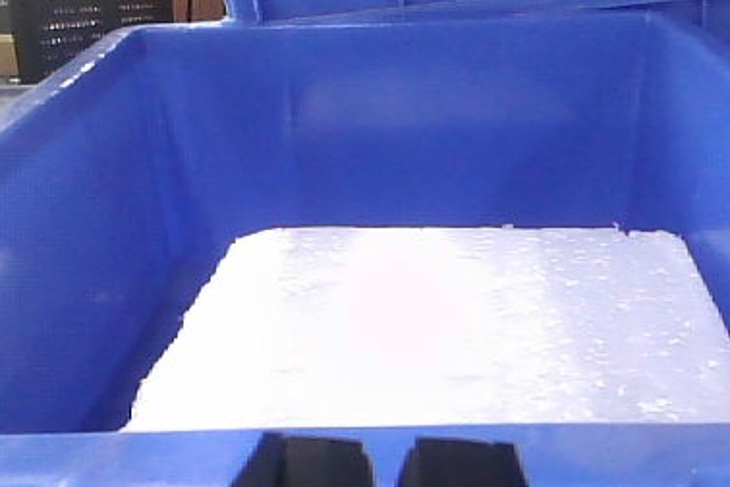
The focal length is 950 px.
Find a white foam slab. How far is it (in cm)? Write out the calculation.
Location: (449, 327)
Endpoints: (180, 330), (723, 321)
Apparent size = √((723 − 180)² + (330 − 321)²) = 543 px
Physical size ≈ 23.8 cm
Distance = focal length × physical size ÷ apparent size = 950 × 23.8 ÷ 543 = 41.6 cm
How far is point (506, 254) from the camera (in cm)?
48.9
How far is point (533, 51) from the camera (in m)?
0.59
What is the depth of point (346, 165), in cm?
63.1
